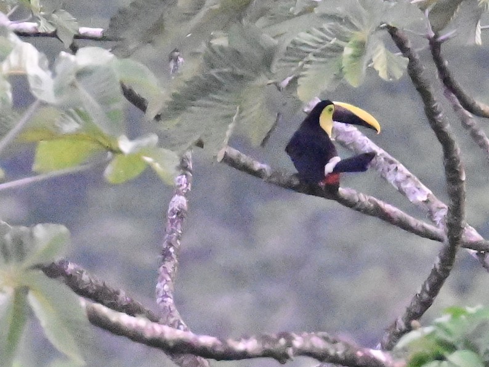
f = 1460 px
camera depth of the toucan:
4.6 m.
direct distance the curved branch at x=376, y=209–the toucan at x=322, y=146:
0.5 m.
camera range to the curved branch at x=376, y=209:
4.1 m.
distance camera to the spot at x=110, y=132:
2.6 m.
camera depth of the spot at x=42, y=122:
2.6 m.
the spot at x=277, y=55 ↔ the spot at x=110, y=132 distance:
0.8 m.
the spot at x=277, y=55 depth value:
3.3 m.
